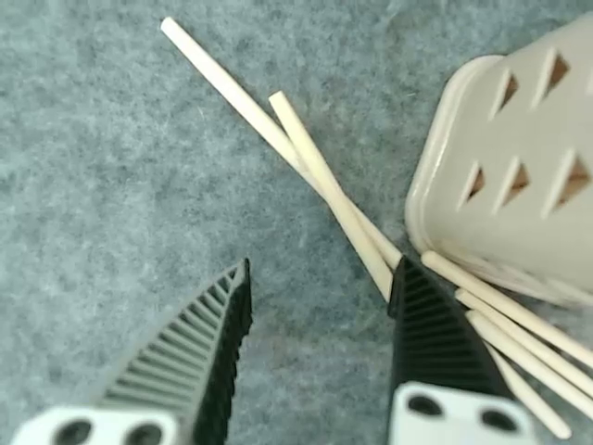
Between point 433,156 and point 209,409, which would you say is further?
point 433,156

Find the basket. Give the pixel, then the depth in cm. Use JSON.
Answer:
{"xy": [500, 185], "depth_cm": 10.0}

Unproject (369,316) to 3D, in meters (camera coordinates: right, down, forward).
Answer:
(0.026, 0.032, 0.148)

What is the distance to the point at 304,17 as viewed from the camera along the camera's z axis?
14.1 centimetres

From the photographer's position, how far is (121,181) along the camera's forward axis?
0.14m

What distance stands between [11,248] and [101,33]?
0.253 feet

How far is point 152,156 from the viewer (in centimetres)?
14.1

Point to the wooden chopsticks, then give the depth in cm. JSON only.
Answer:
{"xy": [306, 158], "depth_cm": 13.8}

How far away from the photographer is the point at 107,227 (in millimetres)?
142

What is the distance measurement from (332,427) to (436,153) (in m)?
0.10

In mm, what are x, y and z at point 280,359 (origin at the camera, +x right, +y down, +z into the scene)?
(-6, 47, 147)

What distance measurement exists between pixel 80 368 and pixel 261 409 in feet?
0.21

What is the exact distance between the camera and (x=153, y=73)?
13.9cm

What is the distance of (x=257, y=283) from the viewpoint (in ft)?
0.47

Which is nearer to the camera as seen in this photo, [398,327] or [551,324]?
[398,327]

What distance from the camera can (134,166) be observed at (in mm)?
141

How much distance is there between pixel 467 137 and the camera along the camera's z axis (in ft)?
0.41

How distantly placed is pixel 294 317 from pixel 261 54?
91 millimetres

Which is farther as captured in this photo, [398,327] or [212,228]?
[212,228]
